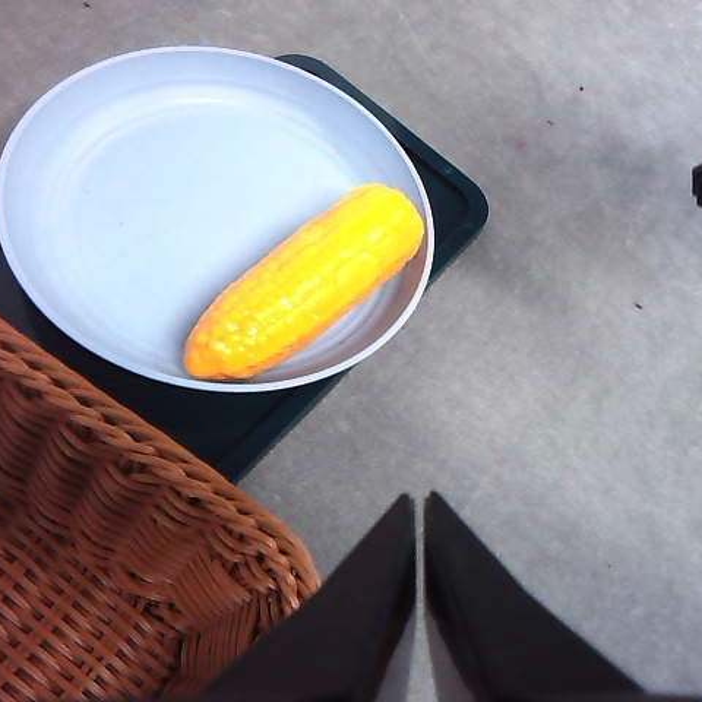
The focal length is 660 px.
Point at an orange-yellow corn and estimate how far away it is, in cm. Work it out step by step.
Location: (307, 281)
Edge pixels: (192, 375), (410, 201)
Size in pixels = sqrt((410 - 192)^2 + (375 - 201)^2) = 279 px
Actual size ≈ 13.7 cm
Depth = focal length * actual size / size in pixels = 660 * 13.7 / 279 = 32.4 cm
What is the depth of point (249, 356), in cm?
28.7
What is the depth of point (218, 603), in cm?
23.7
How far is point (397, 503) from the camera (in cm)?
11.5
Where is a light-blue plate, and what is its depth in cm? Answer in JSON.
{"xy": [161, 176], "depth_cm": 35.1}
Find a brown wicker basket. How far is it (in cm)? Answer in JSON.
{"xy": [72, 556], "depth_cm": 25.2}
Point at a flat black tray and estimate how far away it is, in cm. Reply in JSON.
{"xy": [454, 206], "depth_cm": 40.5}
